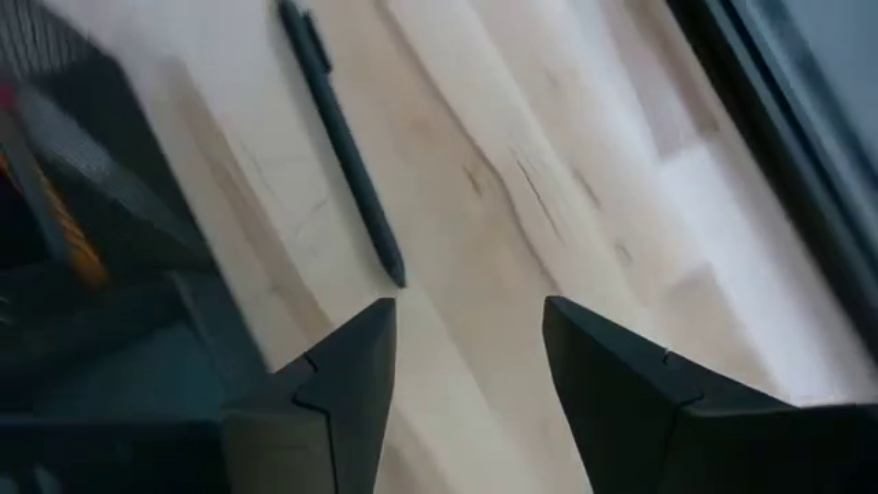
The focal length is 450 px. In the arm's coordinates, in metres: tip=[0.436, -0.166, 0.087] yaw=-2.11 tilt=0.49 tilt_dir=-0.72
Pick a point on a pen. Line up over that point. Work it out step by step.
Pen: pixel (297, 21)
Where the gripper would land: (439, 311)
Gap right in the picture ≈ -0.068 m
Gap up in the picture ≈ 0.133 m
Picture right, in the arm's axes = (cos(yaw), sin(yaw)) = (cos(-2.11), sin(-2.11)) = (-0.513, -0.858)
Picture up, in the arm's axes = (-sin(yaw), cos(yaw)) = (0.858, -0.513)
Move = gap right × picture right + gap up × picture up = -0.068 × (-0.513, -0.858) + 0.133 × (0.858, -0.513) = (0.149, -0.010) m
New position = tip + move = (0.436, -0.166) + (0.149, -0.010) = (0.585, -0.176) m
Distance to move = √(0.149² + (-0.010)²) = 0.149 m
Lined up before moving (within 0.02 m)? 0.149 ≥ 0.02, so no
